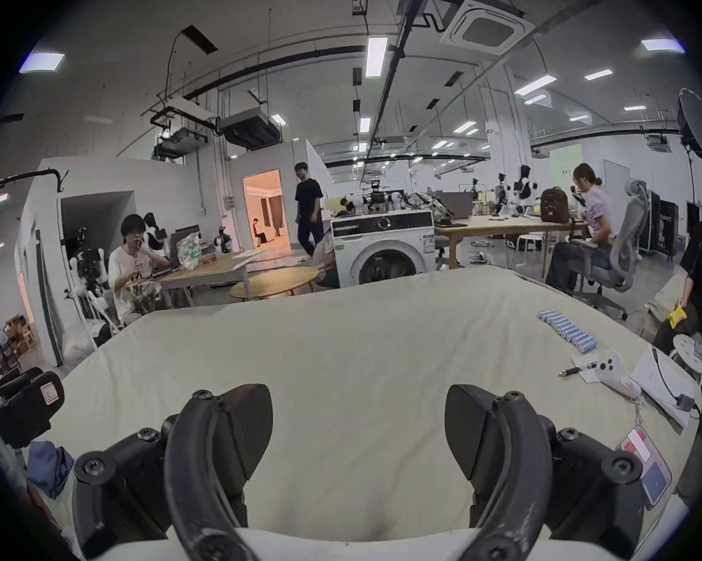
Input: Which is closer: the point at (280, 97), the point at (353, 361)?
Output: The point at (353, 361).
Input: Determine whether the point at (229, 413) is positioned at a distance of less than 56 millimetres from the camera.
Output: No.
Input: Okay, the point at (233, 243) versus the point at (186, 419): which one's closer to the camera?
Output: The point at (186, 419).
Input: Looking at this photo, what's the depth of the point at (381, 361)? A rough figure will do.
Output: 459 millimetres.
Input: Along the viewing direction, how far away is the point at (205, 205)? A rough figure will do.
Output: 4948 millimetres.
Input: Find the distance between the point at (229, 413) and the point at (353, 361). A rough figure will do.
Output: 420 millimetres.
Input: The point at (233, 243) from the point at (186, 419), distance? A rough figure will do.
Output: 6467 millimetres.
